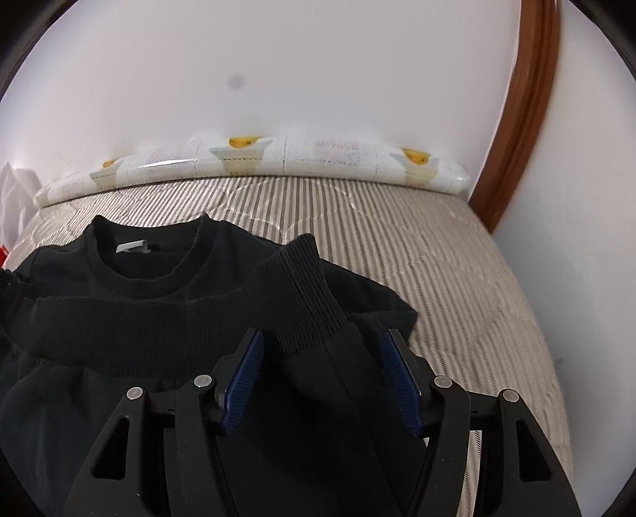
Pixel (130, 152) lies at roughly 28.0 cm from the camera.
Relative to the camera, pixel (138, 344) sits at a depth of 12.0 cm.
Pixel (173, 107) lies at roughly 25.1 cm from the camera.
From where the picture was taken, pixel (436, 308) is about 19.4 cm away.
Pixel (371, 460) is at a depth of 10.1 cm.
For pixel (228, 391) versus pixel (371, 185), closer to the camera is pixel (228, 391).
